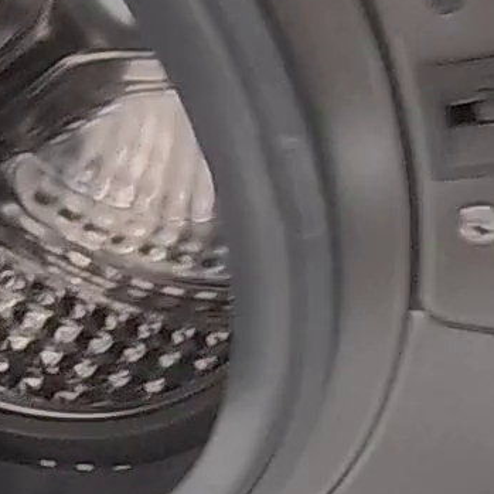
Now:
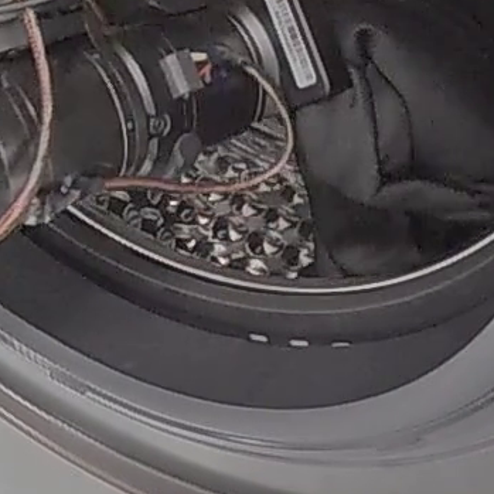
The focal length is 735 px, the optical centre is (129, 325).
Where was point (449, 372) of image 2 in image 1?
out of view
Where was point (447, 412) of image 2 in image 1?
out of view
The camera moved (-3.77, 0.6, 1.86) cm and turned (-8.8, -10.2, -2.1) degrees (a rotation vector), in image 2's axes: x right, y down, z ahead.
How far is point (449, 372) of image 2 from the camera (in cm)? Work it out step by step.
Same point in image 1: out of view, so can't triangulate
Depth ≈ 20.1 cm
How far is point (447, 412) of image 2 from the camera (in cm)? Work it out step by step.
Same point in image 1: out of view, so can't triangulate
Depth ≈ 20.9 cm
